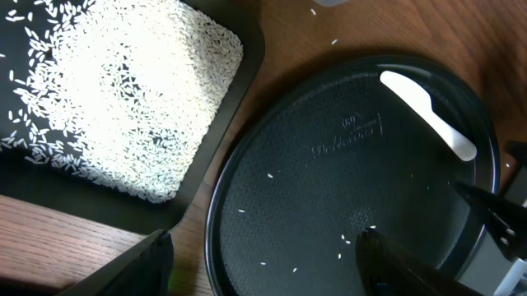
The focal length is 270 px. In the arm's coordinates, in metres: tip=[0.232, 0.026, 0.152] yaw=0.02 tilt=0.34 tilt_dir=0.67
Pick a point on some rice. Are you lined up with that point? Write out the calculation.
Rice: at (123, 98)
Spot straight below the gripper: (218, 144)
Error right in the picture: about -0.074 m
Error up in the picture: about 0.040 m
Picture right, in the arm's axes = (cos(yaw), sin(yaw)) = (cos(0.02), sin(0.02)) = (1.000, 0.020)
Picture up, in the arm's axes = (-sin(yaw), cos(yaw)) = (-0.020, 1.000)
Move = error right * picture right + error up * picture up = -0.074 * (1.000, 0.020) + 0.040 * (-0.020, 1.000) = (-0.075, 0.039) m
Target = tip + move = (0.232, 0.026) + (-0.075, 0.039) = (0.157, 0.065) m
Length of the move = sqrt((-0.075)^2 + 0.039^2) = 0.085 m
Lined up (within 0.02 m)? 0.085 >= 0.02, so no
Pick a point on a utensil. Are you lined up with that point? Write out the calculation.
Utensil: at (428, 115)
Spot straight below the gripper: (218, 144)
Error right in the picture: about 0.230 m
Error up in the picture: about 0.020 m
Picture right, in the arm's axes = (cos(yaw), sin(yaw)) = (cos(0.02), sin(0.02)) = (1.000, 0.020)
Picture up, in the arm's axes = (-sin(yaw), cos(yaw)) = (-0.020, 1.000)
Move = error right * picture right + error up * picture up = 0.230 * (1.000, 0.020) + 0.020 * (-0.020, 1.000) = (0.230, 0.025) m
Target = tip + move = (0.232, 0.026) + (0.230, 0.025) = (0.462, 0.051) m
Length of the move = sqrt(0.230^2 + 0.025^2) = 0.231 m
Lined up (within 0.02 m)? 0.231 >= 0.02, so no
